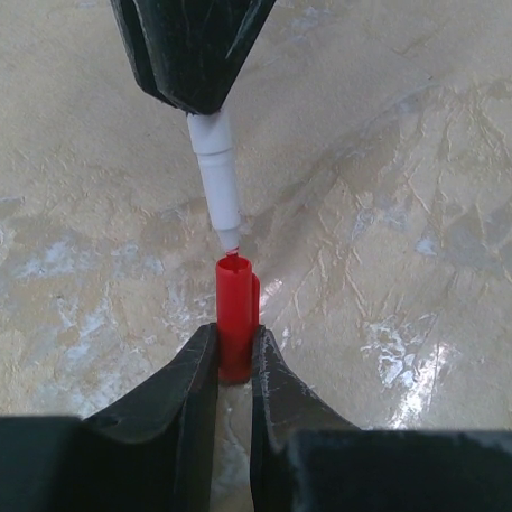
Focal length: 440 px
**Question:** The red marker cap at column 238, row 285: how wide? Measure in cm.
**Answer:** 1.3 cm

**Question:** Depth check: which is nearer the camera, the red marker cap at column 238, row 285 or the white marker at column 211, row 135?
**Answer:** the white marker

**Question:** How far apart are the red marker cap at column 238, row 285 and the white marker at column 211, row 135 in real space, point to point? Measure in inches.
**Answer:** 1.8 in

